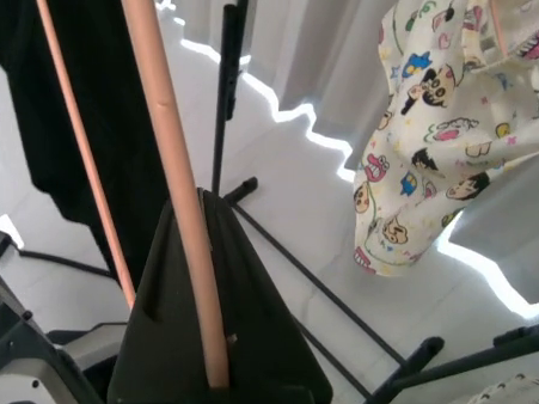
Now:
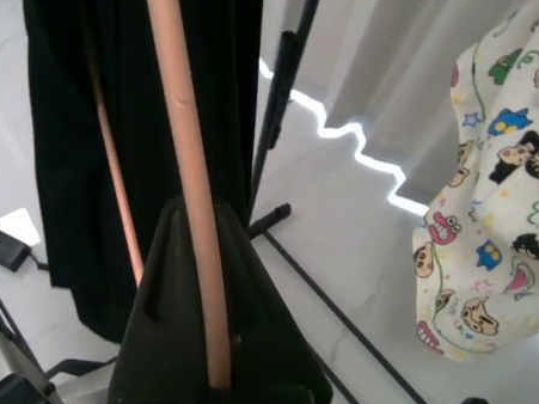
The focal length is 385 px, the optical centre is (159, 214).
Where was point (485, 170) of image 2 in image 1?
[398, 107]
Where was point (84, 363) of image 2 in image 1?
[70, 333]
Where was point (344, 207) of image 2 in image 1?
[306, 176]
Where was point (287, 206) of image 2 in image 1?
[254, 179]
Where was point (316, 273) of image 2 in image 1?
[284, 239]
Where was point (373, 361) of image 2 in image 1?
[341, 314]
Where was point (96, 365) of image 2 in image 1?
[81, 333]
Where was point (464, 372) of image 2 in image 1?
[422, 315]
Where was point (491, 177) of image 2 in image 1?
[402, 112]
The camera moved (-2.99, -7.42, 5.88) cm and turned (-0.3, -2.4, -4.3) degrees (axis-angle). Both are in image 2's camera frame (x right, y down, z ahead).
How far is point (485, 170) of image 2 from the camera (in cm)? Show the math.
Same point in image 1: (398, 107)
Lens distortion: too large to triangulate
Depth by eye ≈ 46.6 cm
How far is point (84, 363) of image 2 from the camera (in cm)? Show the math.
Same point in image 1: (70, 333)
Lens distortion: small
Corrected for the turn = (70, 333) rotated by (0.3, 2.4, 4.3) degrees = (78, 323)
Shift in y = 323 - 363 = -40 px
Pixels from centre = 323 - 214 = 109 px
Depth = (focal length · move down - pixels from centre · move ahead) / shift = (385 · (-7.42) - 109 · 5.88) / (-40) = (-2856.7 - 640.92) / (-40) = -3497.62 / (-40) = 87.4 cm
